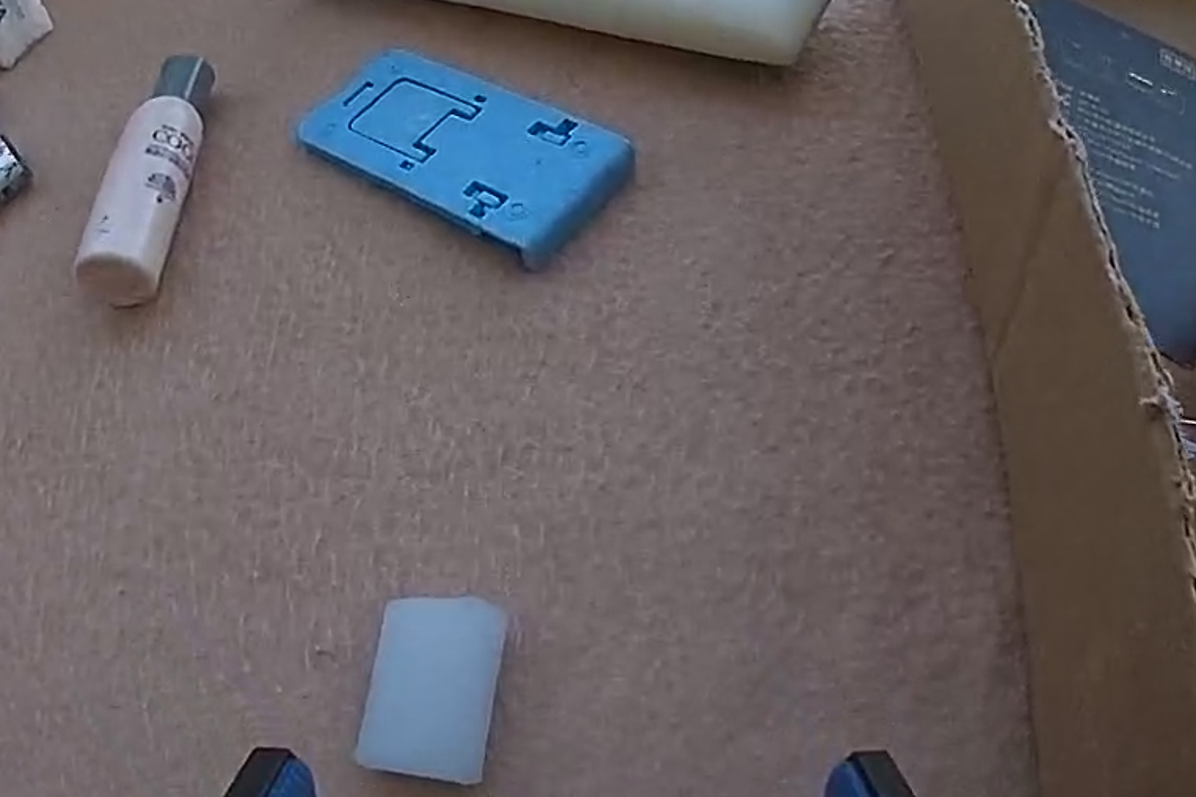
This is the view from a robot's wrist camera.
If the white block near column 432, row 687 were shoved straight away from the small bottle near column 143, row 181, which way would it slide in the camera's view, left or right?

right

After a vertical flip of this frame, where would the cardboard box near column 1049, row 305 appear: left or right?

right

